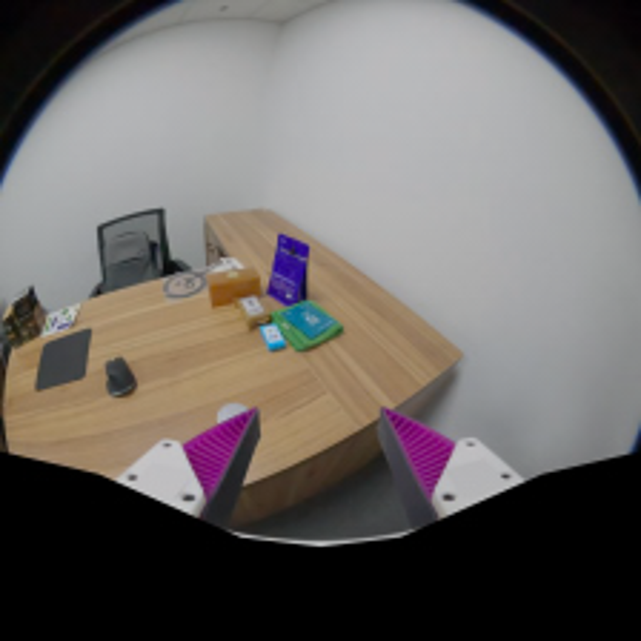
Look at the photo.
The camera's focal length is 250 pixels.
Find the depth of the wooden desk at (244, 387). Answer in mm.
499

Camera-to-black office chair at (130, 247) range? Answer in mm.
912

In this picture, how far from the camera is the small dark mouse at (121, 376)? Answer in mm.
401

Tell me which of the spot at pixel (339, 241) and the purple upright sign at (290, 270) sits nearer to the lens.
purple upright sign at (290, 270)

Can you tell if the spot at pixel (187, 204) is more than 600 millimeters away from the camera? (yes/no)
yes

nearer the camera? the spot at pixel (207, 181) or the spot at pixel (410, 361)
spot at pixel (410, 361)

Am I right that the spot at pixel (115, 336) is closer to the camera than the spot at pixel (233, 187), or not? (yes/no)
yes

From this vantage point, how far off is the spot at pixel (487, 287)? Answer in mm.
647

